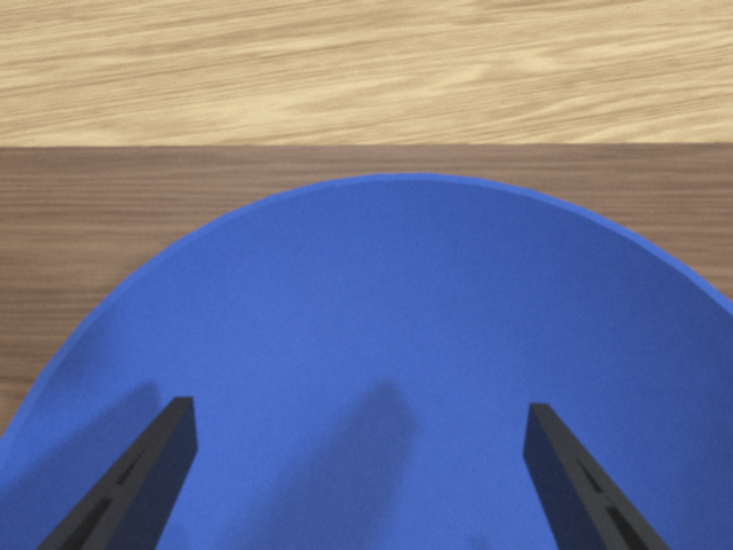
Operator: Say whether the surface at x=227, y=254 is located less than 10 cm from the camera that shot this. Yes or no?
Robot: no
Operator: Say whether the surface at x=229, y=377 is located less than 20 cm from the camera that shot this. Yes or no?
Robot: yes
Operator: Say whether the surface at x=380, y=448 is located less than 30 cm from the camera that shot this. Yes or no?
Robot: yes
